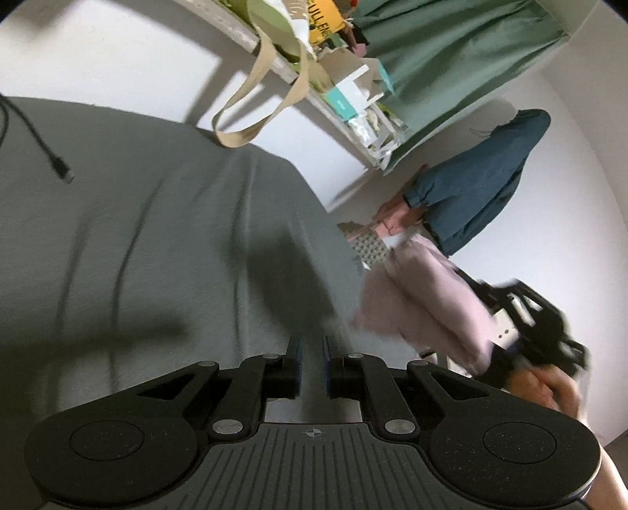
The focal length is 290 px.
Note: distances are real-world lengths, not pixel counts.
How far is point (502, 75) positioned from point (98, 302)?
156.1cm

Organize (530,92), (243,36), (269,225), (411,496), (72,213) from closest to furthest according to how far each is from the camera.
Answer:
(411,496)
(72,213)
(243,36)
(269,225)
(530,92)

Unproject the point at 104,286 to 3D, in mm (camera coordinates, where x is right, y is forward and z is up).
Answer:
(-130, 151, -6)

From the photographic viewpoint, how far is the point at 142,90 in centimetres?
25.8

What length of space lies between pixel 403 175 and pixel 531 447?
5.565ft

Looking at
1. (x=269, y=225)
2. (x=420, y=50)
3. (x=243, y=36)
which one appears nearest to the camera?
(x=243, y=36)

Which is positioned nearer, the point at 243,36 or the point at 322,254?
the point at 243,36

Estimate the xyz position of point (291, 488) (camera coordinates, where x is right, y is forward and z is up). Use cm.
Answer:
(-0.4, 4.2, -3.7)

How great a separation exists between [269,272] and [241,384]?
0.248m

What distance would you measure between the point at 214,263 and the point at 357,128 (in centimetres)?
74.3

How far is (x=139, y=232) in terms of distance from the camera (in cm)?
19.7

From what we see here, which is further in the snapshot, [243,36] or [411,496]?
[243,36]

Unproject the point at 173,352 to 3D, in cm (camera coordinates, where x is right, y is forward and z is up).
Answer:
(-9.1, 17.3, -4.9)

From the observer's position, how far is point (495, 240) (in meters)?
1.546

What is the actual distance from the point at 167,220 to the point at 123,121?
0.437ft

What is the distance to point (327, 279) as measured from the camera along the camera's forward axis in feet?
1.484

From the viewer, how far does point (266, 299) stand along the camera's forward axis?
0.292 metres

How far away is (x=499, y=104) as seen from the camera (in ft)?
4.255

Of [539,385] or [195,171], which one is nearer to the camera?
[539,385]

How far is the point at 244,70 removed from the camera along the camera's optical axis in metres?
0.332

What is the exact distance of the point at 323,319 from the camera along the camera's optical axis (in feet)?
1.223

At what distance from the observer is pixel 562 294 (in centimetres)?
142.4

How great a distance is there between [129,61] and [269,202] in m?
0.282
